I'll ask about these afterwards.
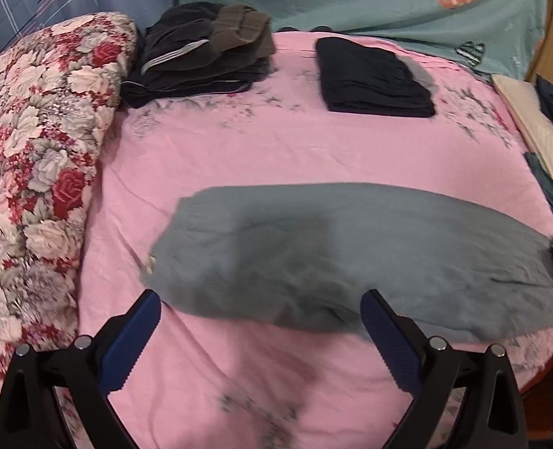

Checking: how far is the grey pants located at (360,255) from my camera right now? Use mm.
About 261 millimeters.
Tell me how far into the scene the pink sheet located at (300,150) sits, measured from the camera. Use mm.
About 336 millimeters.
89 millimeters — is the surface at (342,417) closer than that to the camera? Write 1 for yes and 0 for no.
0
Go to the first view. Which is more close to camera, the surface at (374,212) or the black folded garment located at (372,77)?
The surface at (374,212).
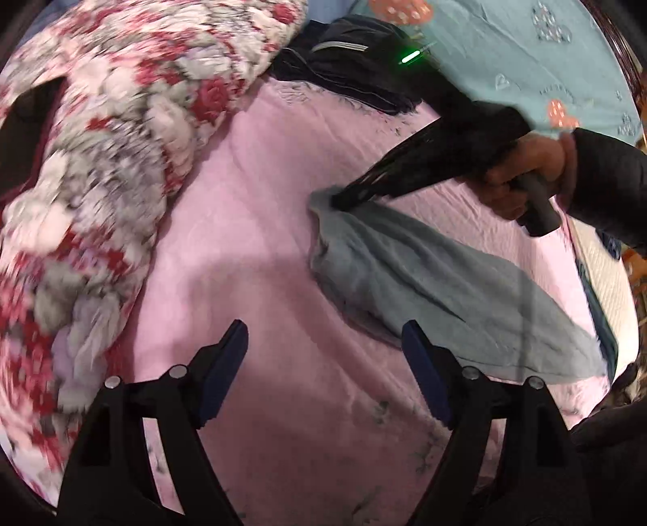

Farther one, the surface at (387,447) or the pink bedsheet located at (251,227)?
The pink bedsheet located at (251,227).
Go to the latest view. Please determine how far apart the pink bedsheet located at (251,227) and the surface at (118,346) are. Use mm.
About 161 millimeters.
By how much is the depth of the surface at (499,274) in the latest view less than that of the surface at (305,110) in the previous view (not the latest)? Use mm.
89 millimeters.
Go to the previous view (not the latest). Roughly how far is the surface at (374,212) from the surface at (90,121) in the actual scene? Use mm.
About 415 millimeters.
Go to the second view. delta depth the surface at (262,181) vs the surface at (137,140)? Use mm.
About 128 millimeters.
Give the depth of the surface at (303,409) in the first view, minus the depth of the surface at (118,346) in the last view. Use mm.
51 millimeters.
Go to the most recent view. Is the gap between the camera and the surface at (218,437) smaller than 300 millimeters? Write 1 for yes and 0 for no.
1
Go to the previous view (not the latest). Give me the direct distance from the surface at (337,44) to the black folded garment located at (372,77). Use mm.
About 104 millimeters.
